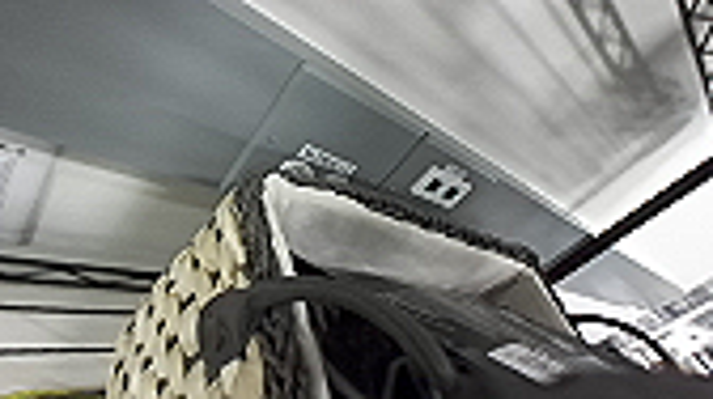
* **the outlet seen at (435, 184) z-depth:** 0.377 metres
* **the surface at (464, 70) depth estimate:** 0.350 metres
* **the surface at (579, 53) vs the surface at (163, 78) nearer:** the surface at (163, 78)
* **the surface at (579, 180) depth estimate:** 0.562 metres
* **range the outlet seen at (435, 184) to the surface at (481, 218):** 0.113 metres
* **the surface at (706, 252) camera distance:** 0.945 metres
